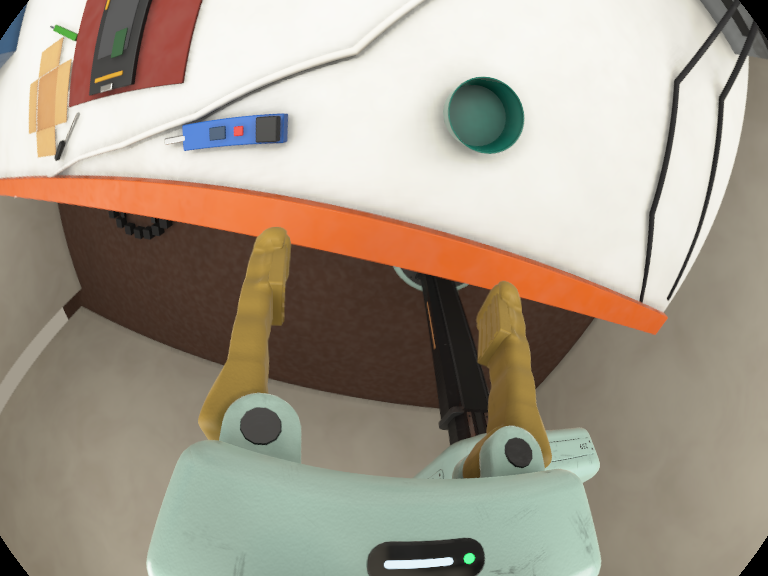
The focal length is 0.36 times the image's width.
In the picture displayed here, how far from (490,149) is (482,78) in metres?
0.084

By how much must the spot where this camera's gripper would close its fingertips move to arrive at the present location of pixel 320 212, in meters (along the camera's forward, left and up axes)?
(0.196, 0.084, 0.090)

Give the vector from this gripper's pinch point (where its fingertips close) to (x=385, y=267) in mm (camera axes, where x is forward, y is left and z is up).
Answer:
(1186, -3, 93)

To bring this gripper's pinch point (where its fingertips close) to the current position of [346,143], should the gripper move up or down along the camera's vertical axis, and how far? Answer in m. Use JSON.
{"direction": "up", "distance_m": 0.171}

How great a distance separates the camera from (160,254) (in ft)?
4.207

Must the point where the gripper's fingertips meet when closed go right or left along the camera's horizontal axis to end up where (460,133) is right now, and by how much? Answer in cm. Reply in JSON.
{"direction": "right", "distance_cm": 8.9}

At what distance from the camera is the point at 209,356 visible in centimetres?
177.7

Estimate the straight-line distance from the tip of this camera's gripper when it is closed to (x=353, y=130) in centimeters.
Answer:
24.6

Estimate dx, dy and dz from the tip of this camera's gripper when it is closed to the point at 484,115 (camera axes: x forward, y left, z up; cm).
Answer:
(13.8, -11.8, 20.4)

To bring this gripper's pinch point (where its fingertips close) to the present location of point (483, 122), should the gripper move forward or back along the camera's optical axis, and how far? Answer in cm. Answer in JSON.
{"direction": "forward", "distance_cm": 14.3}

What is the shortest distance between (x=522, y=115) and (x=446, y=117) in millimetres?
87

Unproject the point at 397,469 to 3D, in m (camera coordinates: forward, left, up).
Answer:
(1.542, -0.089, -1.194)

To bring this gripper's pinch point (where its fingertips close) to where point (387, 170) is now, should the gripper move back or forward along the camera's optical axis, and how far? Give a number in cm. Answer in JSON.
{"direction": "forward", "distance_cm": 18.6}

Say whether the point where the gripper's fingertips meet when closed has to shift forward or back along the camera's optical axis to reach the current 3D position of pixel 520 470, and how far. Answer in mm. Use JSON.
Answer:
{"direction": "back", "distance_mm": 83}

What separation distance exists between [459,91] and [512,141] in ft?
0.286

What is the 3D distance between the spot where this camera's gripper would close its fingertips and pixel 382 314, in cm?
135.9

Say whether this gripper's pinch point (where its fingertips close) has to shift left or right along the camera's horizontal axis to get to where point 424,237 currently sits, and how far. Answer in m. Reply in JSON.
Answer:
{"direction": "right", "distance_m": 0.048}

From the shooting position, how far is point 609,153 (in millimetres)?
278

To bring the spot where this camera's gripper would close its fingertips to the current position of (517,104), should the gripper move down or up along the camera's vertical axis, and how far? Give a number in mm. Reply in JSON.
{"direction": "up", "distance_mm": 198}

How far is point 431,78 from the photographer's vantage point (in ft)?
0.833
